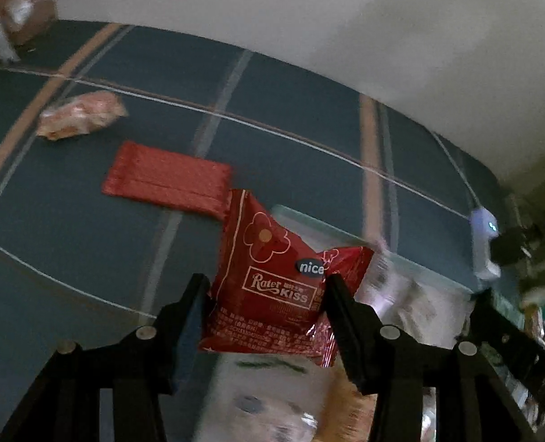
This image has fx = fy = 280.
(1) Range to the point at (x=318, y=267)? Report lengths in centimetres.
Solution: I'd say 10.5 centimetres.
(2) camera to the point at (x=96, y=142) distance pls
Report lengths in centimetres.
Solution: Close to 23.0 centimetres.
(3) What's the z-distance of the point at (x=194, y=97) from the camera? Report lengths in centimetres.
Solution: 28.9 centimetres from the camera.
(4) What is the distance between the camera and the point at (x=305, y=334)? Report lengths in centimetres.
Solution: 10.6 centimetres or so.
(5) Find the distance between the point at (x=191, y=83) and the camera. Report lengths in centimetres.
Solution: Roughly 29.7 centimetres.
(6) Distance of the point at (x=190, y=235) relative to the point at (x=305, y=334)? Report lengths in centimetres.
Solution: Roughly 15.3 centimetres in a straight line.
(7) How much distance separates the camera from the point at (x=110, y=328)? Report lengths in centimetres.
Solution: It's 17.9 centimetres away.
